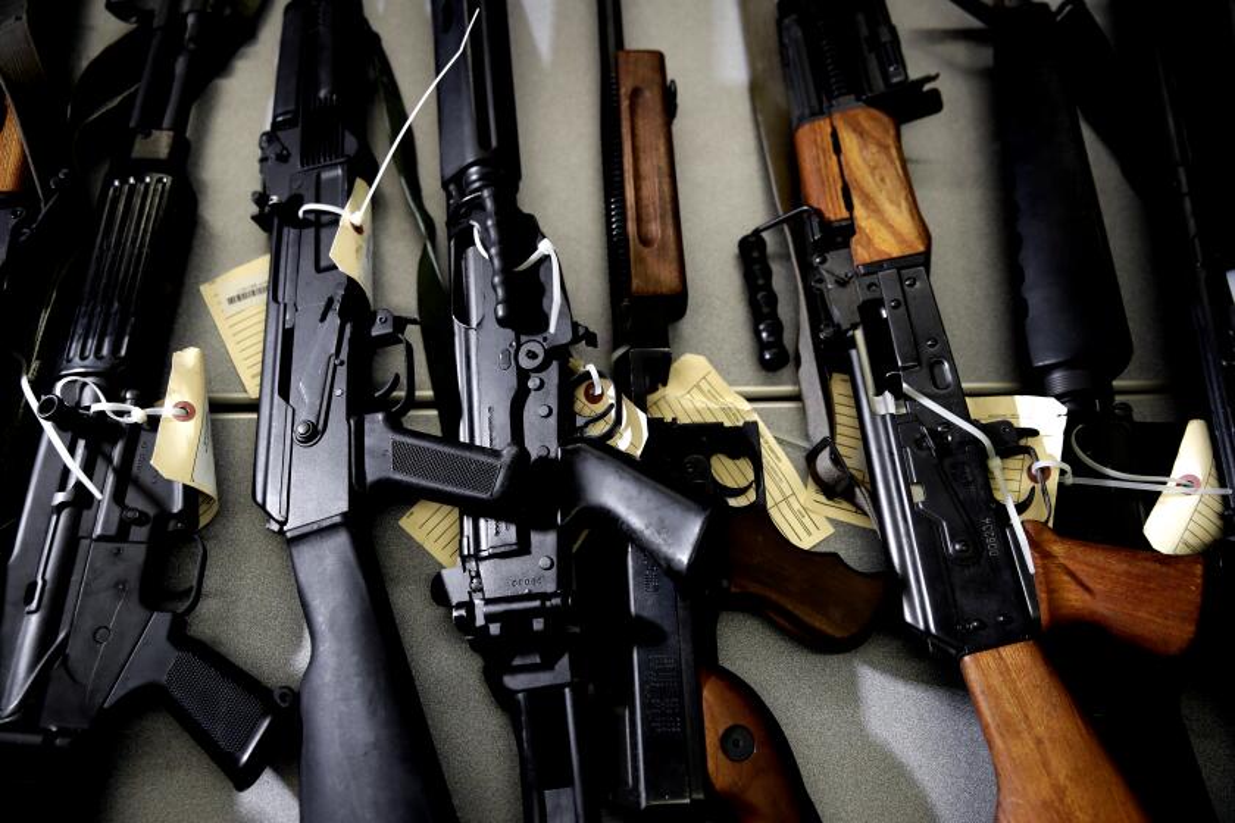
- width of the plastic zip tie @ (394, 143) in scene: 5 mm.
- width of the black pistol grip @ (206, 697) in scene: 46 mm.
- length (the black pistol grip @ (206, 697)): 99 mm.
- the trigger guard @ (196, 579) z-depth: 535 mm.
